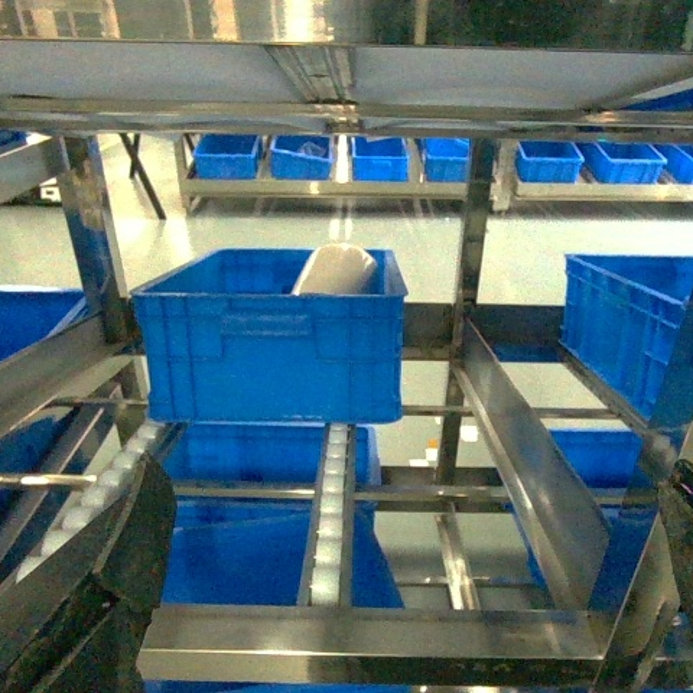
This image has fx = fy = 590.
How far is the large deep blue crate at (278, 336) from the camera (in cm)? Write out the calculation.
True span ≈ 30.2 cm
Opposite edges: (143, 336), (402, 336)
Span in the image = 402 − 143 = 259 px
Depth = focal length × true span / span in the image = 590 × 30.2 / 259 = 68.8 cm
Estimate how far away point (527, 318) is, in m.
1.073
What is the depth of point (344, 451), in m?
0.679
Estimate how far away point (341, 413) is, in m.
0.715
